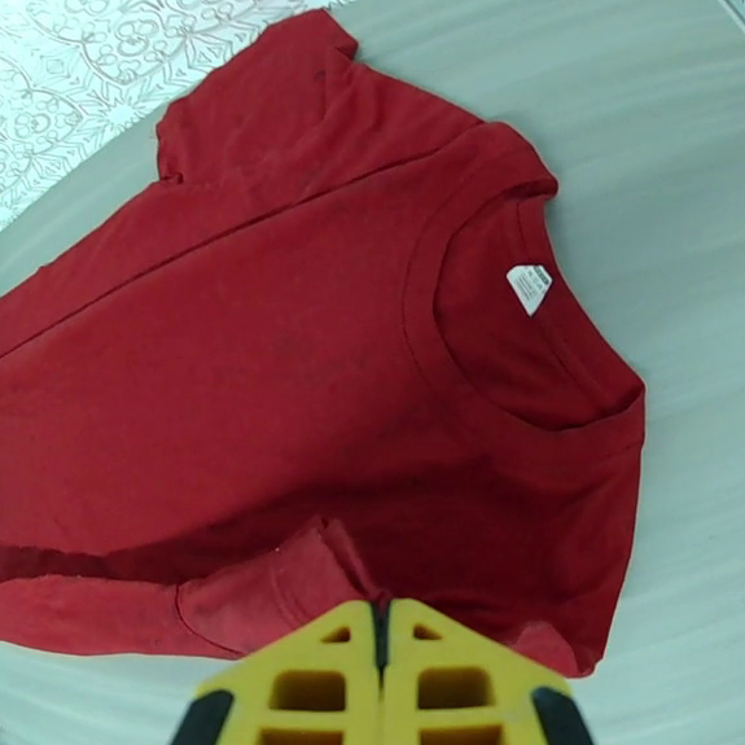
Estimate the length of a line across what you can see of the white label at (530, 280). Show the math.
True size ≈ 2.2 cm
Edge pixels: (521, 265), (542, 301)
Size in pixels = sqrt((542 - 521)^2 + (301 - 265)^2) = 42 px
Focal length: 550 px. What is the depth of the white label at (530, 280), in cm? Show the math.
Depth = focal length * true size / size in pixels = 550 * 2.2 / 42 = 28.8 cm
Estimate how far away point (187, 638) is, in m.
0.307
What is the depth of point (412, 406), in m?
0.307
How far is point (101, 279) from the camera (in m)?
0.430
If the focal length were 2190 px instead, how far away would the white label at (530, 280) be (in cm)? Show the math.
Depth = focal length * true size / size in pixels = 2190 * 2.2 / 42 = 114.7 cm
